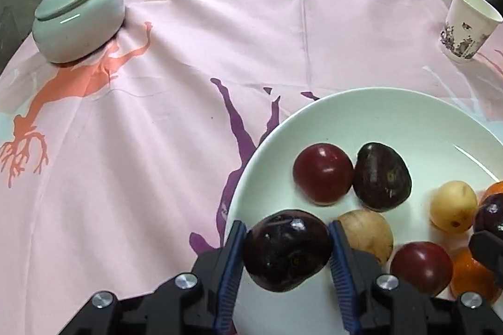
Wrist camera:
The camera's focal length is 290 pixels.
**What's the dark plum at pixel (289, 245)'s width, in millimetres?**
Roughly 36 millimetres.

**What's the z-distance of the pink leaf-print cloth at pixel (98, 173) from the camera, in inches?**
Close to 7.9 inches.

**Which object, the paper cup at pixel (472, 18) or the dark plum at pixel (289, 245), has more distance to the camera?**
The paper cup is the more distant one.

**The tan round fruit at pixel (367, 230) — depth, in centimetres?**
Close to 15.2 centimetres.

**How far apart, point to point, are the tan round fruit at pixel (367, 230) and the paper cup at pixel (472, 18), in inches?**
The distance is about 11.1 inches.

